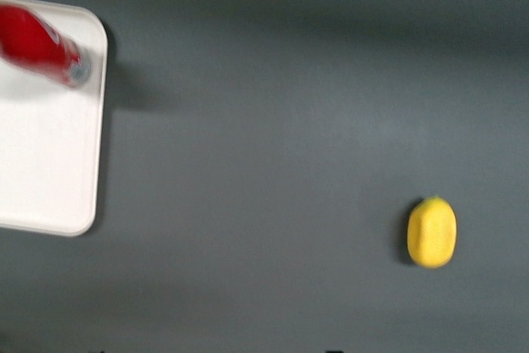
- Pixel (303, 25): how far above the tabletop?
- 0.000 metres
